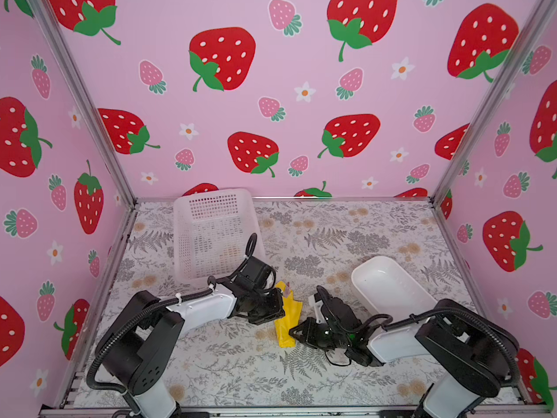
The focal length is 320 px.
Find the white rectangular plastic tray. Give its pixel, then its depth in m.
(377, 282), 1.007 m
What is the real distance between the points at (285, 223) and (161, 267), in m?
0.451
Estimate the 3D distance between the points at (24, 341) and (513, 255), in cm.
125.1
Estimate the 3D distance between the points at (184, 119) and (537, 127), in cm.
97.9
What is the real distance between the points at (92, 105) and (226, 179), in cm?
48.5
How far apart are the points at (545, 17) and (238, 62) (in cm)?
76.8
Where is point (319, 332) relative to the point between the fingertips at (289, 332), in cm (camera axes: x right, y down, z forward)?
6.6, -2.9, -9.4
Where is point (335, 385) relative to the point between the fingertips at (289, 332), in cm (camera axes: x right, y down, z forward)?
11.0, 10.8, -8.3
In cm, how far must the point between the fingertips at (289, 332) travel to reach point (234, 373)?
18.4
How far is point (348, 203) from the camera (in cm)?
123.1
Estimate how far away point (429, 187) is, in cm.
124.7
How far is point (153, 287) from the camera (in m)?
1.008
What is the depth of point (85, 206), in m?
0.991
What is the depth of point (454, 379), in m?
0.501
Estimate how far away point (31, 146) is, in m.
0.762
